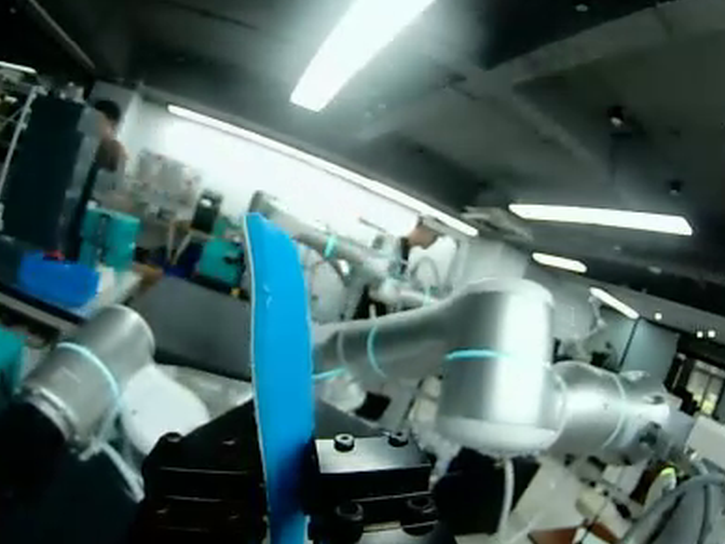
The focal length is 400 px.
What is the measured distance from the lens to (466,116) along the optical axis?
11.798ft

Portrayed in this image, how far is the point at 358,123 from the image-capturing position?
14.355ft

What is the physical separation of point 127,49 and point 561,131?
16.465 ft

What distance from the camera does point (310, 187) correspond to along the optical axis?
16.922ft

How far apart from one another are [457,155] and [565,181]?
137.5 centimetres

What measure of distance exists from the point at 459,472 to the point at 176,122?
505.3 centimetres

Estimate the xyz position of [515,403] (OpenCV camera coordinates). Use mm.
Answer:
(158, 129, 361)

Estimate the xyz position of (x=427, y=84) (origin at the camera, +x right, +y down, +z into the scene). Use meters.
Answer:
(0.626, -1.604, 3.143)

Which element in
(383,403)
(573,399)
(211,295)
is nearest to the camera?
(573,399)

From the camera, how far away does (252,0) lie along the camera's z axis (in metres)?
2.635

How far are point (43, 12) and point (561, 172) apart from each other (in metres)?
5.516

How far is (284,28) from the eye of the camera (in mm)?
2982

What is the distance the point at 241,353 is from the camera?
5.136ft

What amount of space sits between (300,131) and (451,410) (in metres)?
4.886

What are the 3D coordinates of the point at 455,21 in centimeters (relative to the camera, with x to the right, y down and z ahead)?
(74.1, -172.3, 232.3)

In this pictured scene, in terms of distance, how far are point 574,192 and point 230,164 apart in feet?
14.269

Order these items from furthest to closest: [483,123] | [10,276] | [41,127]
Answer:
[483,123] > [41,127] > [10,276]

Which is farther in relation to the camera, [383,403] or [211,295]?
[211,295]

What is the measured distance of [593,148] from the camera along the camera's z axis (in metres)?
2.968

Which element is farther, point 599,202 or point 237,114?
point 237,114

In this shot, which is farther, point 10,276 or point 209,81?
point 209,81

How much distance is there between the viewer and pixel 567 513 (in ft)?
7.838

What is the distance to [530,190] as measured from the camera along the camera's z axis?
4731mm
